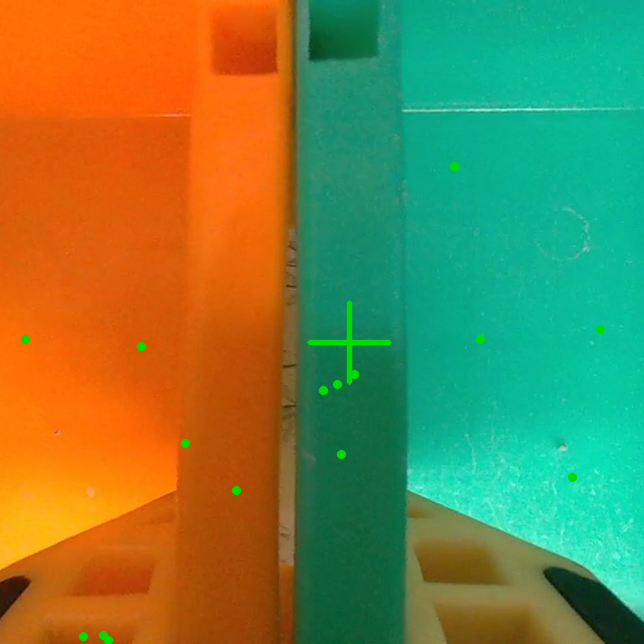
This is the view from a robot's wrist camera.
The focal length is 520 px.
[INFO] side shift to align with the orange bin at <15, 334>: 6.3 cm to the left
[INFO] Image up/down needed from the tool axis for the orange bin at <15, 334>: up
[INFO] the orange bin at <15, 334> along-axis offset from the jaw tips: 4.0 cm
